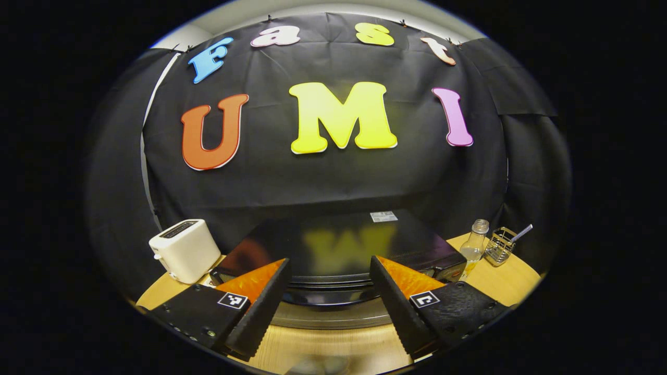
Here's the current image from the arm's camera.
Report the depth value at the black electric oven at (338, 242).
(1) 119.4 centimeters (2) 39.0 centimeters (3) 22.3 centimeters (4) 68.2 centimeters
3
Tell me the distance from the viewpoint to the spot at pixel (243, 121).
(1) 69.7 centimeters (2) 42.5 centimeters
2
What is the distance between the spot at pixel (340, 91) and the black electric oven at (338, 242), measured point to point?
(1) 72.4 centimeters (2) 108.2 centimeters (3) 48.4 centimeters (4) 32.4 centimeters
3
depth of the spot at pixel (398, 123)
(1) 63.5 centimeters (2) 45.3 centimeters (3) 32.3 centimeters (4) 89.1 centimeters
2
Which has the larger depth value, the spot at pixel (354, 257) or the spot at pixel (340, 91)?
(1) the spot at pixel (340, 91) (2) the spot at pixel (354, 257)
1
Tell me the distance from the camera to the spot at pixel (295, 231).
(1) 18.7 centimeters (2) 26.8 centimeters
2
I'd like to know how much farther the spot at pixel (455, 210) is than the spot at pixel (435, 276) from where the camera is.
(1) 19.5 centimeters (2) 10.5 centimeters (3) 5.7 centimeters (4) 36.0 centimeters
4
